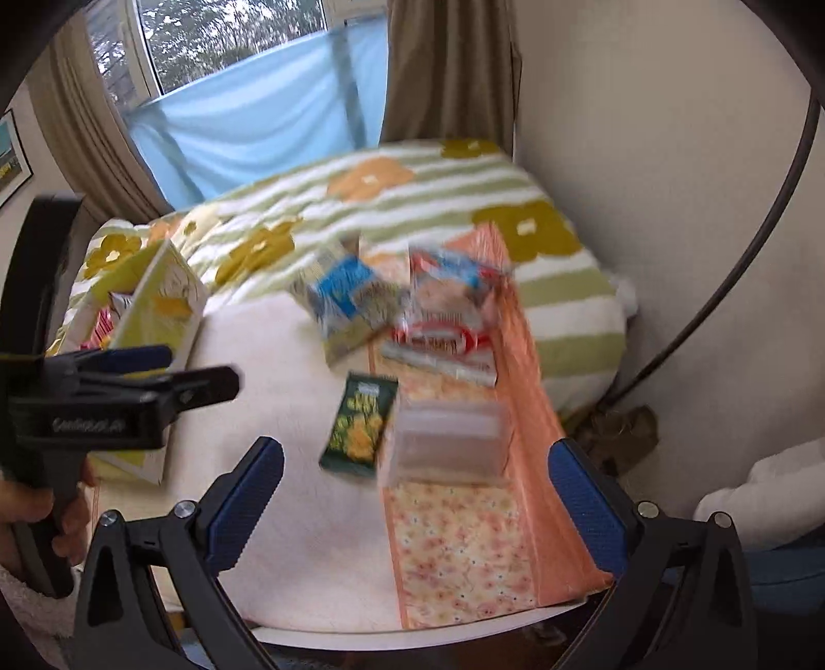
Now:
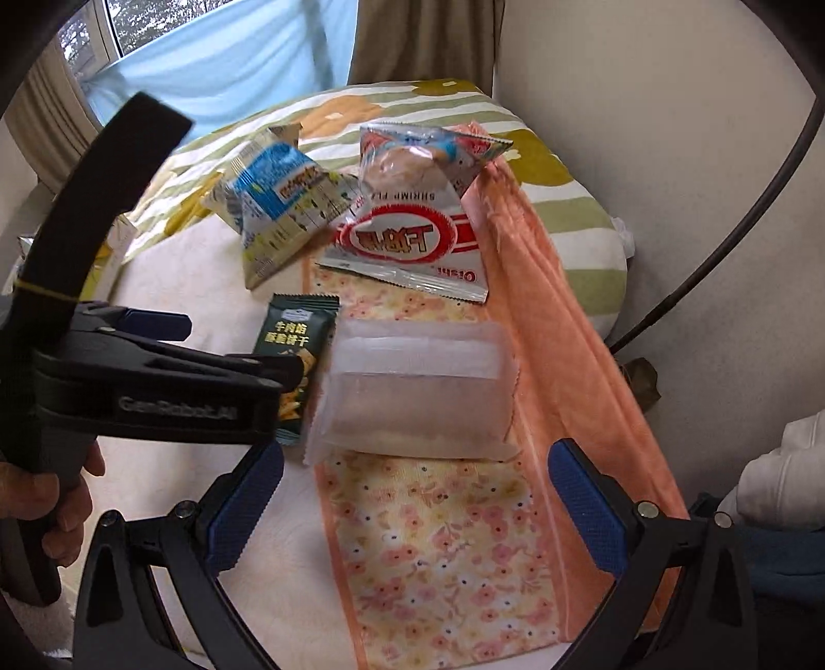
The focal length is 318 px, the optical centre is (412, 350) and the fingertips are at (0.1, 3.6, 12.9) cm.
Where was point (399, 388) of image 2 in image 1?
[438, 442]
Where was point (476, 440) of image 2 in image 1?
[484, 474]
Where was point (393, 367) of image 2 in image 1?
[434, 429]
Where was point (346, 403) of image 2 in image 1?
[406, 451]
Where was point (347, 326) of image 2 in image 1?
[404, 400]
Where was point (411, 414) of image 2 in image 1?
[446, 457]
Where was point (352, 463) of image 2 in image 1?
[407, 487]
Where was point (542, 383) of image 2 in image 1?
[524, 441]
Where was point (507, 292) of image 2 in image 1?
[508, 381]
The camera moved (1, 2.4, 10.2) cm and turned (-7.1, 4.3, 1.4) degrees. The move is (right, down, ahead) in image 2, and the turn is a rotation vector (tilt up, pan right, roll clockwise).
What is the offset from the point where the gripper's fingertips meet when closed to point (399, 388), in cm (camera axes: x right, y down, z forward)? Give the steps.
In image 1: (438, 442)
Lens distortion: too large to triangulate
Depth by eye: about 14.6 cm
Right of the camera = (x - centre x) * depth / focal length = (399 - 412) * 14.6 / 318 = -0.6 cm
Down from the camera = (y - centre y) * depth / focal length = (388 - 350) * 14.6 / 318 = 1.7 cm
From the fingertips = (right, down, depth) - fingertips = (-0.6, 1.7, 14.6) - (0.1, 3.6, 12.9) = (-0.7, -1.9, 1.7) cm
Between the fingers? no
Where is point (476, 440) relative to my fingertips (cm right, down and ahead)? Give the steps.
In image 1: (484, 474)
Lens distortion: too large to triangulate
Depth by eye: about 14.1 cm
Right of the camera: about 3.0 cm
Down from the camera: about 4.2 cm
From the fingertips = (right, down, depth) - fingertips = (3.0, 4.2, 14.1) - (0.1, 3.6, 12.9) = (2.9, 0.6, 1.2) cm
Between the fingers? maybe
